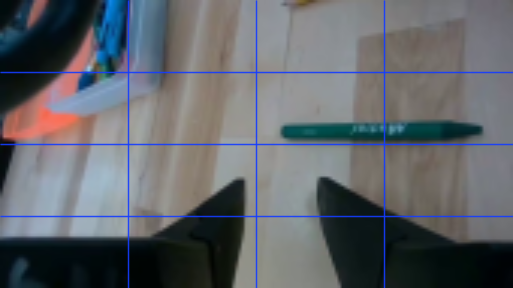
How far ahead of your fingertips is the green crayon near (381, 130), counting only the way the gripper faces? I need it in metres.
0.019m
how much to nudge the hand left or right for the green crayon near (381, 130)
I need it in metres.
right 0.047m
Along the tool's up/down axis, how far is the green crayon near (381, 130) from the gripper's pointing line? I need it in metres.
up 0.021m
